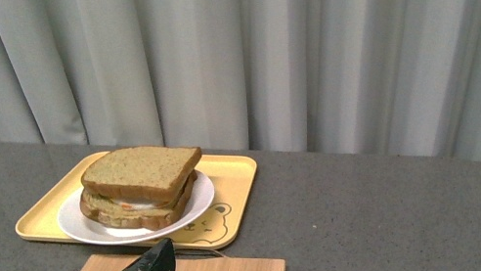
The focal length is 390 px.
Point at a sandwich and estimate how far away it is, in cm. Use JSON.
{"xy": [136, 186], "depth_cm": 48.6}
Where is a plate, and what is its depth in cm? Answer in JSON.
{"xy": [82, 229], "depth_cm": 49.2}
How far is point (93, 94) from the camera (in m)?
0.691
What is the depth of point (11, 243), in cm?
51.5
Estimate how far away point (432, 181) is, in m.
0.639
